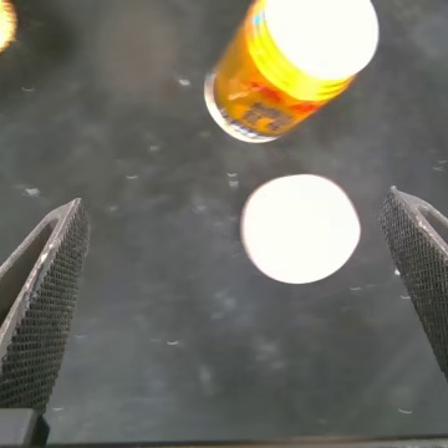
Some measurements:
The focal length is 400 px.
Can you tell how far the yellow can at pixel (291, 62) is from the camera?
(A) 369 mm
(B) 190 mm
B

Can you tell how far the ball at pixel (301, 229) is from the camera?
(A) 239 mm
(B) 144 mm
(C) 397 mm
A

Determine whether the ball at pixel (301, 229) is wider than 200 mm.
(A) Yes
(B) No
B

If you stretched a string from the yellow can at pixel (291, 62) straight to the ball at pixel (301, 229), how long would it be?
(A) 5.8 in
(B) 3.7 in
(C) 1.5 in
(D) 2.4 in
B

